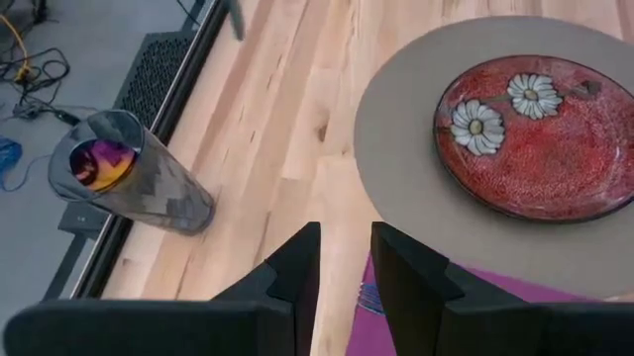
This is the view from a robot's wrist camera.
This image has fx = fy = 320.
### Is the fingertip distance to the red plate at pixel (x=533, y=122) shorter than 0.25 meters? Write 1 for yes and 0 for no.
0

